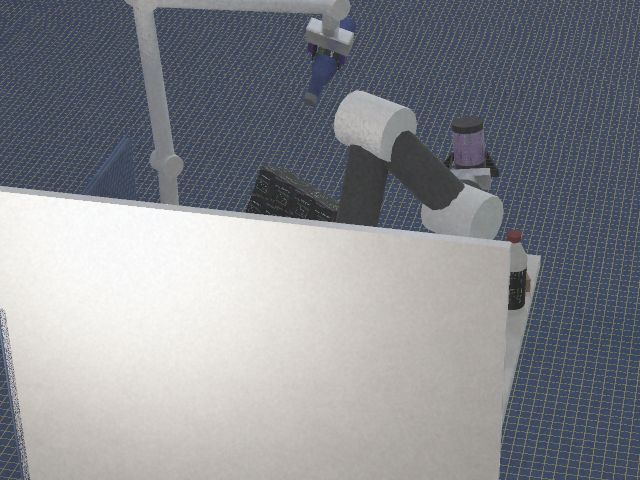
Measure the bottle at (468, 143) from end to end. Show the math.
True size ≈ 10.9 cm
Endpoints: (466, 116), (470, 168)
Size in the image = sqrt((470 - 466)^2 + (168 - 116)^2) = 52 px
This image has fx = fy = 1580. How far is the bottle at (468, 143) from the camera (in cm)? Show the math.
Depth = focal length * true size / size in the image = 1580 * 10.9 / 52 = 331.2 cm
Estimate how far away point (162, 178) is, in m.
3.53
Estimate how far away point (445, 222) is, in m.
3.01
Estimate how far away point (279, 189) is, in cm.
333.9
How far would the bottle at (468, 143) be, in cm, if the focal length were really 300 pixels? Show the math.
Depth = focal length * true size / size in the image = 300 * 10.9 / 52 = 62.9 cm
